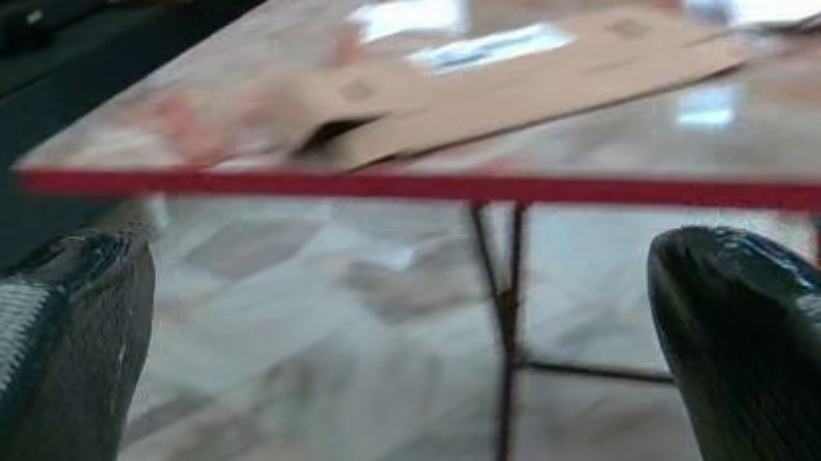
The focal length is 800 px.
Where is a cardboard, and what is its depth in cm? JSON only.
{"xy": [373, 109], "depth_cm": 46.3}
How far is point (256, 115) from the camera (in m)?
0.532
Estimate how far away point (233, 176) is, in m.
0.455
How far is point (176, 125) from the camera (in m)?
0.542
